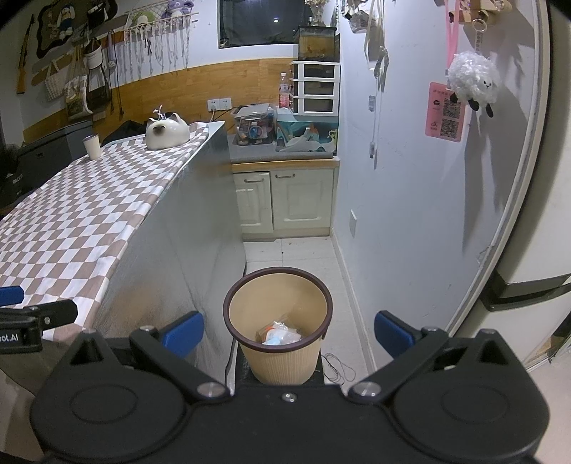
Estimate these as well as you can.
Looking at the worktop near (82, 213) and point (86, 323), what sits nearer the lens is point (86, 323).
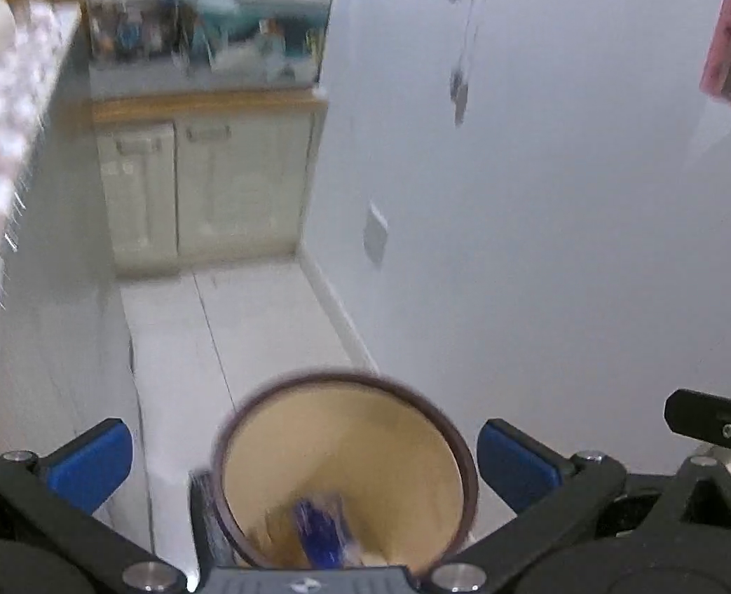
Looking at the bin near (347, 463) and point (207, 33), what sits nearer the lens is the bin near (347, 463).
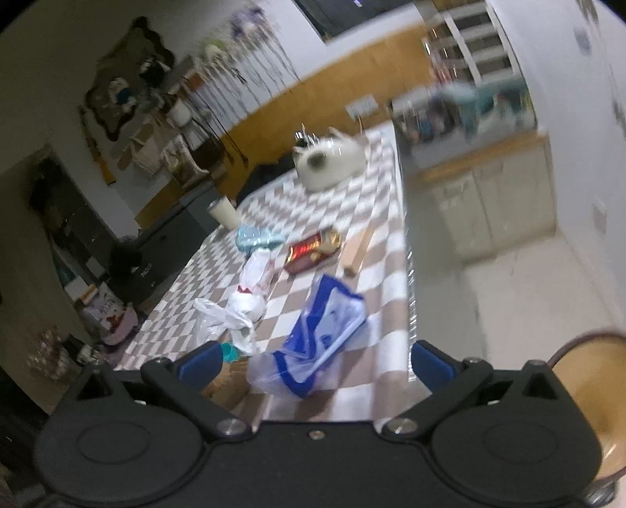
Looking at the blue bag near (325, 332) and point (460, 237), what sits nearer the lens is the blue bag near (325, 332).
